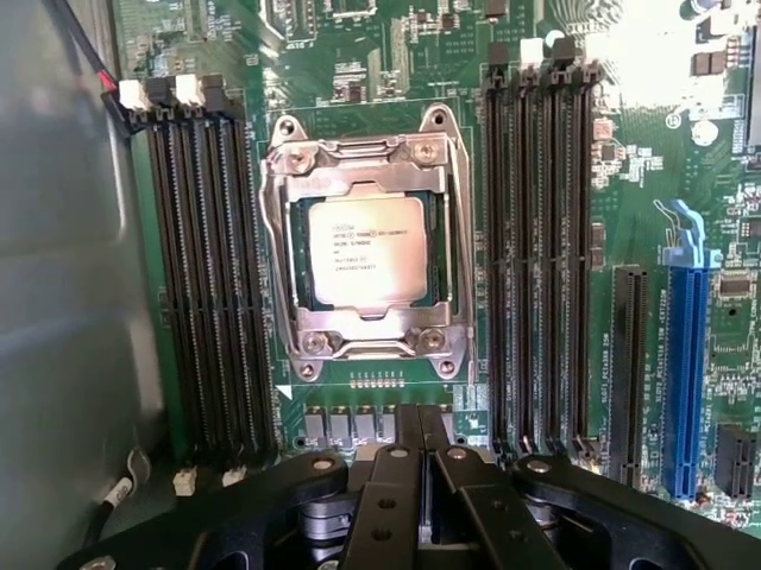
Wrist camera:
Input: Reading the picture as a north-up map, is the metal-framed socket further south than the cpu?
Output: yes
Input: Discarding the one that sits lower in the picture, which of the cpu or the metal-framed socket is kept?
Output: the cpu
